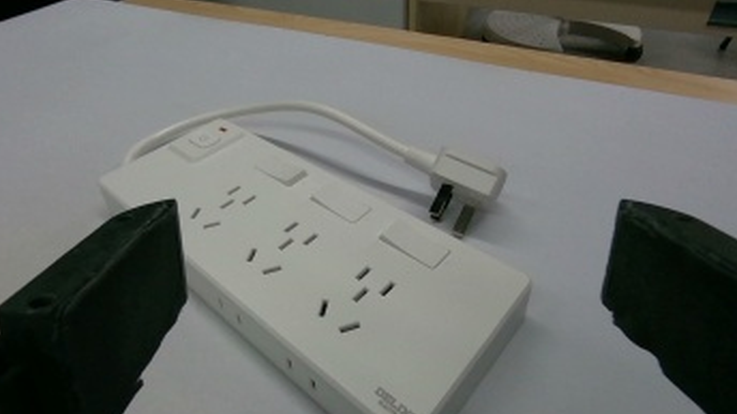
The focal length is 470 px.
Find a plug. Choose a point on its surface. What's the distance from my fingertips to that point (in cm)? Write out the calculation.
Where the fingertips would meet: pixel (387, 213), depth: about 11.2 cm
Plug: pixel (465, 176), depth: about 22.8 cm
Forward = object depth - fingertip depth = 22.8 - 11.2 = 11.6 cm
Right of the fingertips: about 4.8 cm
Down from the fingertips: about -1.1 cm
Distance = sqrt(forward^2 + right^2 + down^2) = sqrt(11.6^2 + 4.8^2 + (-1.1)^2) = 12.6 cm
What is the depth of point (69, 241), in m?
0.251
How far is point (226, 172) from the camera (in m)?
0.252
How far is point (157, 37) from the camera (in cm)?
49.4
